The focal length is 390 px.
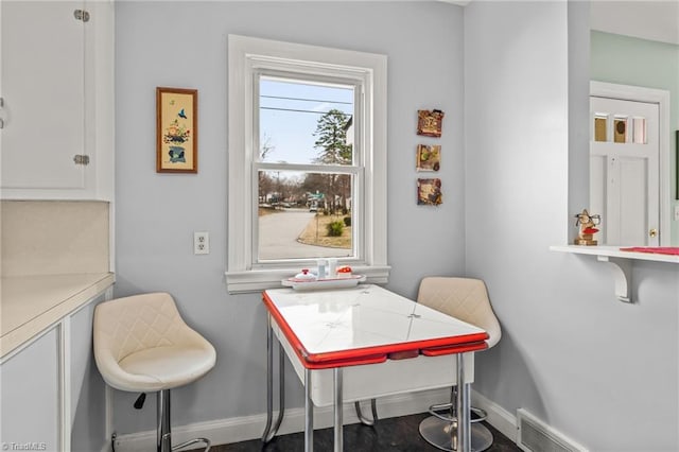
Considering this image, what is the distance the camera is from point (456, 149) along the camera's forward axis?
2.66 metres

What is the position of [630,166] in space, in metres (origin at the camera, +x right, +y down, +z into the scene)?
(2.04, -0.42, 2.77)

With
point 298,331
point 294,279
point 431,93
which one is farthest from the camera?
point 431,93

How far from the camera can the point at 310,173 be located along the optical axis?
2.46 meters

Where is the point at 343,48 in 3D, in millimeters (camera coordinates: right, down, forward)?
(23, -1091, 2420)

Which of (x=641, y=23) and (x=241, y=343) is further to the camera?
(x=641, y=23)

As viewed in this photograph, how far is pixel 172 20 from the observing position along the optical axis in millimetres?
2125

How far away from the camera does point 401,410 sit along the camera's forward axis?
98.0 inches

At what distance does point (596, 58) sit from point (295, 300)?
8.96ft

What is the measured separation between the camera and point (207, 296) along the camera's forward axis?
7.18 feet

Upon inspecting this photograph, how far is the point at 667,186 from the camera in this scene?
282cm

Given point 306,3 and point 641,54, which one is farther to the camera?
point 641,54

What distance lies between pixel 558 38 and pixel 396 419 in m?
2.29

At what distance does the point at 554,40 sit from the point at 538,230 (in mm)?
943

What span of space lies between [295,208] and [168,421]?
1.29 m

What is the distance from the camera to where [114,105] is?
2023 millimetres

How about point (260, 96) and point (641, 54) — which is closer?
point (260, 96)

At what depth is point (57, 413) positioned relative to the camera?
1312 millimetres

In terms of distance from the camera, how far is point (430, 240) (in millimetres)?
2605

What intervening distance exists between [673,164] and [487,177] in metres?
1.55

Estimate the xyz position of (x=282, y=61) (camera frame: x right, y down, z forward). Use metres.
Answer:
(-0.33, -0.97, 2.31)

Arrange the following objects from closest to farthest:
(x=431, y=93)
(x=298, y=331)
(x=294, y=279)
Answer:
(x=298, y=331) < (x=294, y=279) < (x=431, y=93)

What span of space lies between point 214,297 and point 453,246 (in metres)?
1.56
